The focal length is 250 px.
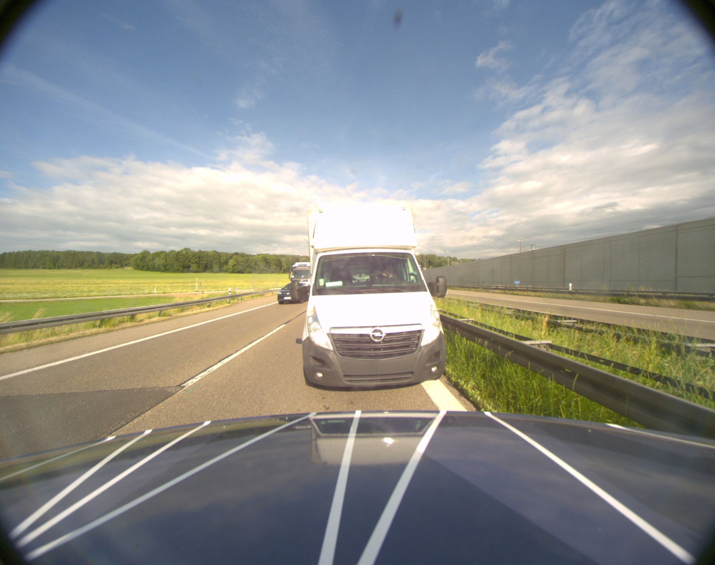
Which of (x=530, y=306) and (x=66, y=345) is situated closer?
(x=66, y=345)

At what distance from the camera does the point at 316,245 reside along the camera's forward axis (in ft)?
14.4

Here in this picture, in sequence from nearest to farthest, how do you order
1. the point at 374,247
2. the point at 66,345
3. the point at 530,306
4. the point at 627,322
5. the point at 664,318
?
the point at 374,247, the point at 66,345, the point at 627,322, the point at 664,318, the point at 530,306

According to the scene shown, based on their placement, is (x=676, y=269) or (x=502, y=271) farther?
(x=502, y=271)

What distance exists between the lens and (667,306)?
1475 centimetres

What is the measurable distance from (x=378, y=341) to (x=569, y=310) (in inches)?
631

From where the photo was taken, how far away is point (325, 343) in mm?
3051

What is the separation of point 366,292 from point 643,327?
443 inches

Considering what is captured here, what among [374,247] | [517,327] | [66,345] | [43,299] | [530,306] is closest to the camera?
[374,247]

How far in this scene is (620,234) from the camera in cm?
2322

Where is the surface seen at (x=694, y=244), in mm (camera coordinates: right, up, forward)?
(24328, 2976, 18214)

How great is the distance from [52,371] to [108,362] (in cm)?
88

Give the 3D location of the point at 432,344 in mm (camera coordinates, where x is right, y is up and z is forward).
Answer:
(910, -733, 3121)

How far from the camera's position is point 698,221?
17.9 metres

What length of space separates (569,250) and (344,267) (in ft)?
114

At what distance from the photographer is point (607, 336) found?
452 cm

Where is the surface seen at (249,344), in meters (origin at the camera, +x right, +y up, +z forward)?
(-3.10, -1.67, 7.13)

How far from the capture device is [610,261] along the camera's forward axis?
24211 millimetres

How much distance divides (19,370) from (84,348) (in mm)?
2071

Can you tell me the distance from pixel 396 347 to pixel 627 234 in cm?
3137

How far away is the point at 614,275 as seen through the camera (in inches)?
941

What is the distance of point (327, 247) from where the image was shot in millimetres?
4291

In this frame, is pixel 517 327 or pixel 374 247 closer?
pixel 374 247
